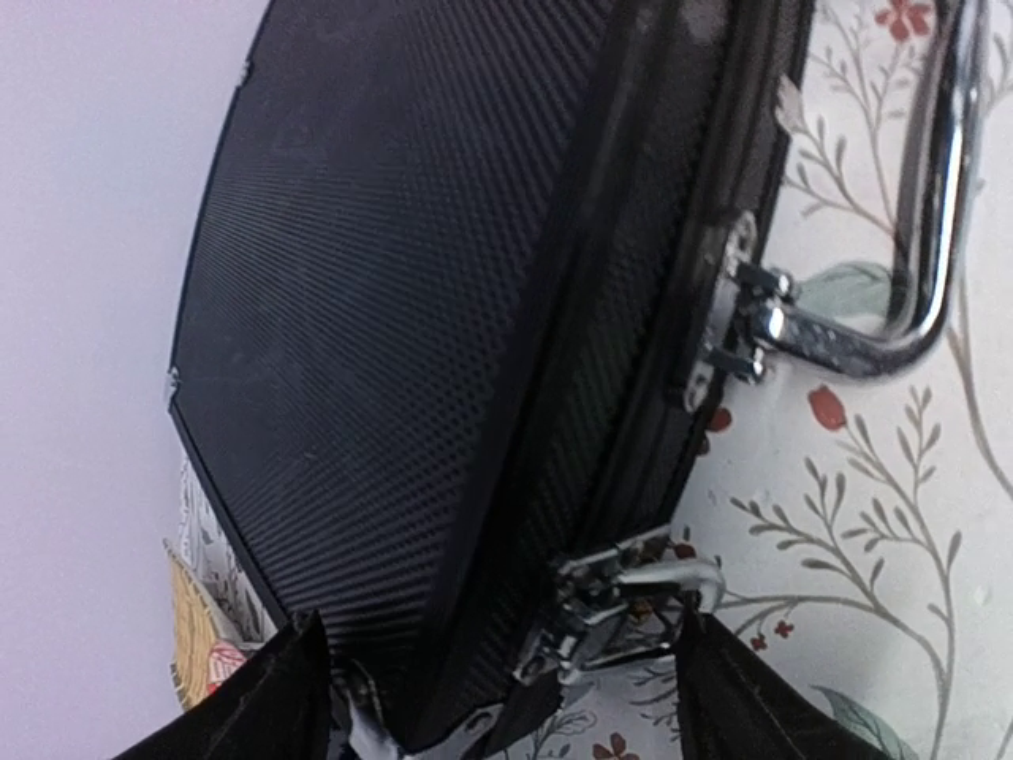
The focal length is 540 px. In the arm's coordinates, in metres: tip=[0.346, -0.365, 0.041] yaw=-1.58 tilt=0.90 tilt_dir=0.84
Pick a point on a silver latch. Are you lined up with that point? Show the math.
Silver latch: at (581, 637)
Spot straight below the gripper: (503, 645)
Error right in the image ~ 0.017 m
Error up in the image ~ 0.006 m
Image right, in the arm's axes = (cos(yaw), sin(yaw)) = (cos(-1.58), sin(-1.58)) = (-0.009, -1.000)
Image up, in the arm's axes = (-sin(yaw), cos(yaw)) = (1.000, -0.009)
Move = error right * image right + error up * image up = 0.017 * (-0.009, -1.000) + 0.006 * (1.000, -0.009) = (0.006, -0.017) m
New position = tip + move = (0.346, -0.365) + (0.006, -0.017) = (0.352, -0.382) m
Length of the move = sqrt(0.006**2 + (-0.017)**2) = 0.018 m
Lined up (within 0.02 m)? 0.018 < 0.02, so yes
